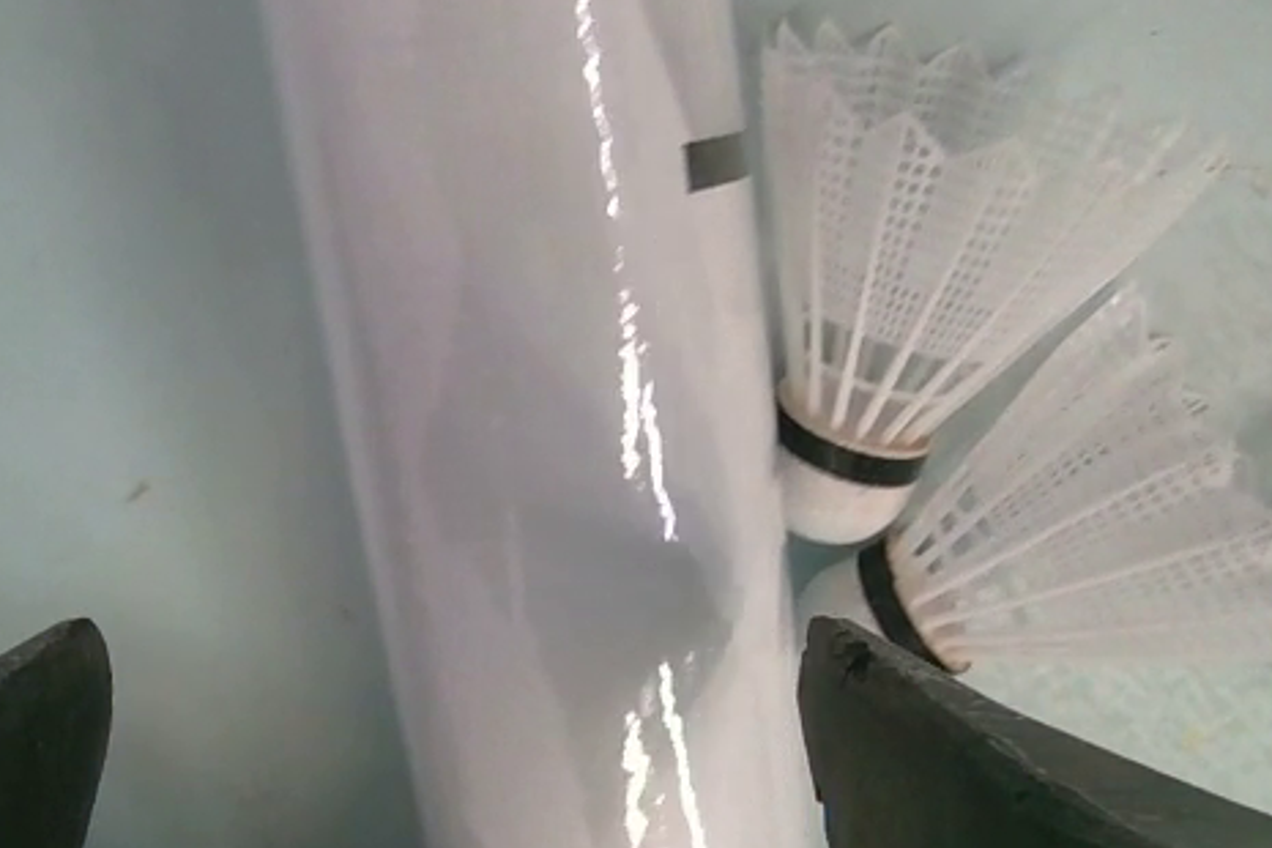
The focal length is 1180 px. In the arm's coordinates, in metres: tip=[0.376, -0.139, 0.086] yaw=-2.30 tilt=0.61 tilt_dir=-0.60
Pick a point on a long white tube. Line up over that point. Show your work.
Long white tube: pixel (532, 335)
Spot straight below the gripper: (466, 592)
Gap right in the picture ≈ 0.009 m
Gap up in the picture ≈ 0.036 m
Picture right, in the arm's axes = (cos(yaw), sin(yaw)) = (cos(-2.30), sin(-2.30)) = (-0.666, -0.746)
Picture up, in the arm's axes = (-sin(yaw), cos(yaw)) = (0.746, -0.666)
Move = gap right · picture right + gap up · picture up = 0.009 · (-0.666, -0.746) + 0.036 · (0.746, -0.666) = (0.021, -0.031) m
Goal = tip + move = (0.376, -0.139) + (0.021, -0.031) = (0.397, -0.170) m
Length of the move = √(0.021² + (-0.031)²) = 0.037 m
Lined up before the move (within 0.02 m)? 0.037 ≥ 0.02, so no
